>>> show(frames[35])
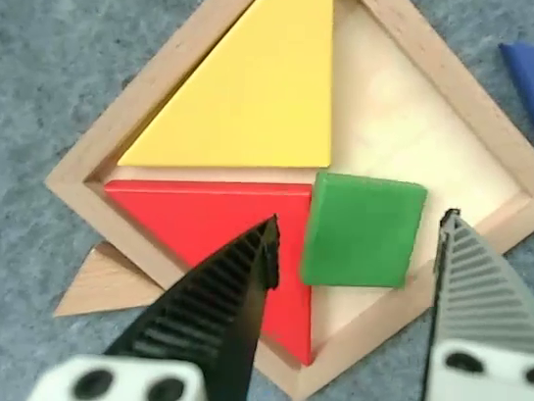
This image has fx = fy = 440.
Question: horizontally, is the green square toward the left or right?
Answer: right

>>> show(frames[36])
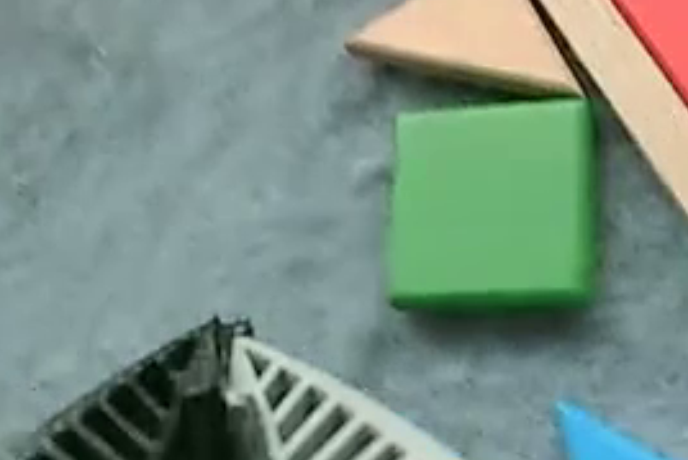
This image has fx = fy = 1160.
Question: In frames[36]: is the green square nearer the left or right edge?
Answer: right

